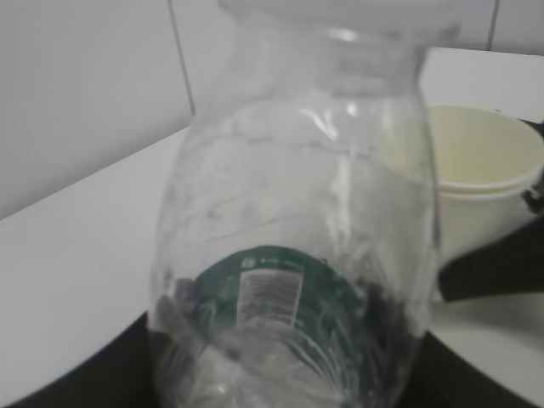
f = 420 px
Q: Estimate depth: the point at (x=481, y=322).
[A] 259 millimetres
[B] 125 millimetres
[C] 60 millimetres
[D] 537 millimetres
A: A
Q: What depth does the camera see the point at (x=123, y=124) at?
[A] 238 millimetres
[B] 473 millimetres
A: B
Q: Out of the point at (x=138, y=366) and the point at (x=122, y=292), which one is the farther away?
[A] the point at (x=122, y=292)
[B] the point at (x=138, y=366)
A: A
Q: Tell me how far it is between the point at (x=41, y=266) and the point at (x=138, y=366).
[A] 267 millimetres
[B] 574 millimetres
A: A
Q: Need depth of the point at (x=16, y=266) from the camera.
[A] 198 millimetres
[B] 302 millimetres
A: B
